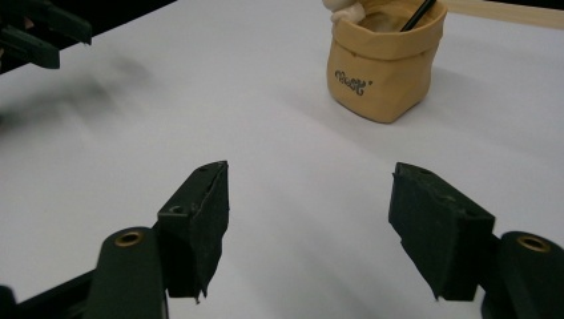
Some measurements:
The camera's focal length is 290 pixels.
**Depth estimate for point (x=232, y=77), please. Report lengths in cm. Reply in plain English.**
Point (x=232, y=77) has a depth from the camera of 32.7cm.

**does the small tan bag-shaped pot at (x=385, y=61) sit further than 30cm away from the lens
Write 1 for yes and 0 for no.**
0

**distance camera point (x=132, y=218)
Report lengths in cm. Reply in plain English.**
In camera coordinates, point (x=132, y=218) has a depth of 21.7cm.

